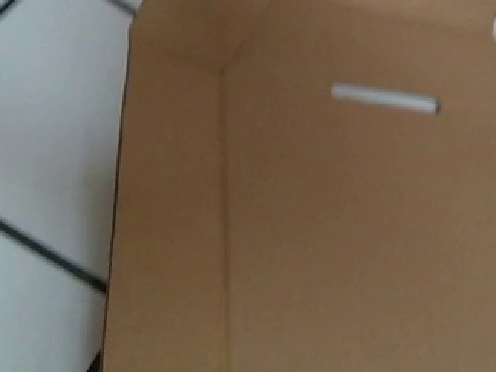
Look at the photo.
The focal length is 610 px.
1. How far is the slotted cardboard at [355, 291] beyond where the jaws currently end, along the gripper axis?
10.8 centimeters
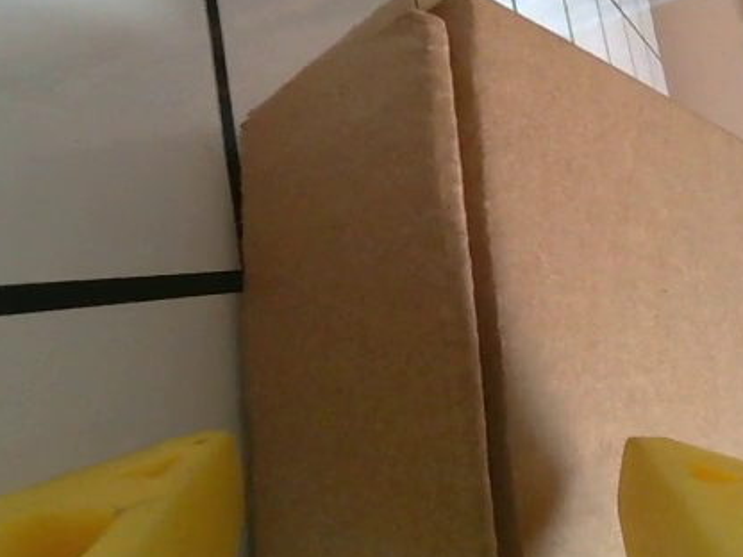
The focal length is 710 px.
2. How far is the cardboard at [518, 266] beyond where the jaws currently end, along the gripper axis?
1.9 centimeters
